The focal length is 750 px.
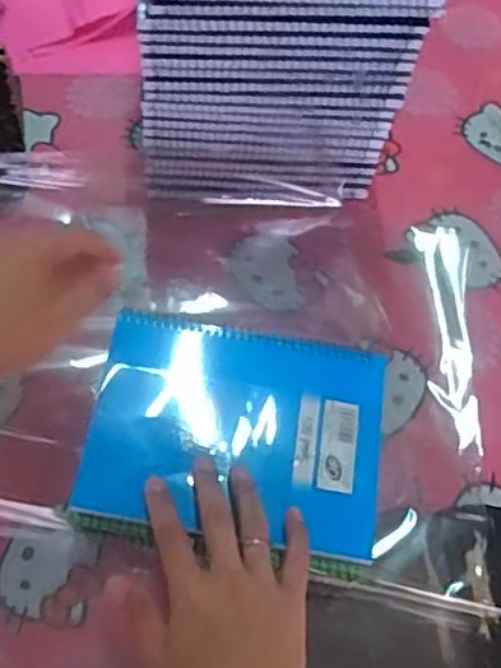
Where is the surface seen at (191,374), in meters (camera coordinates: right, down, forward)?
(-0.042, 0.028, 0.533)

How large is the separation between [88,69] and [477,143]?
38.8cm

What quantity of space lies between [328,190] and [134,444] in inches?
11.67

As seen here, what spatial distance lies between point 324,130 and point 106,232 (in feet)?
0.68

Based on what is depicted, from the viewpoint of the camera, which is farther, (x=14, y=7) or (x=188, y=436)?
(x=14, y=7)

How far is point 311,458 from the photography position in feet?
1.70

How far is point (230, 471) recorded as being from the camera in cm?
50.1

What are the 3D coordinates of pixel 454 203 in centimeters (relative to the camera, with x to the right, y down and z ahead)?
(18.8, -12.1, 70.4)

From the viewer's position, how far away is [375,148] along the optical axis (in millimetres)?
632

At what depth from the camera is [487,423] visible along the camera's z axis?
60.9 cm

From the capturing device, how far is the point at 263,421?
52.7 cm

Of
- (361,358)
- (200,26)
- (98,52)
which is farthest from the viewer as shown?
(98,52)

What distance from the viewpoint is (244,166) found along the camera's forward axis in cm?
64.3

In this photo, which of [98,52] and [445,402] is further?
[98,52]

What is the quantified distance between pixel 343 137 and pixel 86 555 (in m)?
0.38

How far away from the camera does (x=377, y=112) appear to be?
23.10 inches

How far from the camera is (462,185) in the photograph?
71.2 cm

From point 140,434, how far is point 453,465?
0.25 m

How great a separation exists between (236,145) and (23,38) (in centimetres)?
27.2

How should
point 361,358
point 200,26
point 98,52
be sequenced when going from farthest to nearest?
point 98,52, point 361,358, point 200,26

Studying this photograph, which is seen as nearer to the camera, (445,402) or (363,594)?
(363,594)

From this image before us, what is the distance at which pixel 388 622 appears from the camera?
21.35 inches

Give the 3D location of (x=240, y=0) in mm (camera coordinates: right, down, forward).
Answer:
(-7, -222, 491)
